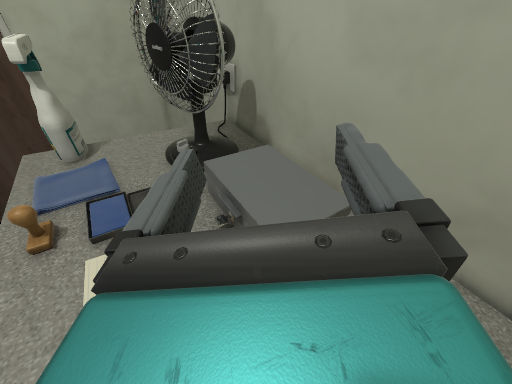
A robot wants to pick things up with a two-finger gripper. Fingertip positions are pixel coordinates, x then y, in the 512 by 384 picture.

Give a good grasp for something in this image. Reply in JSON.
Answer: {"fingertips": [[7, 227], [49, 216]]}

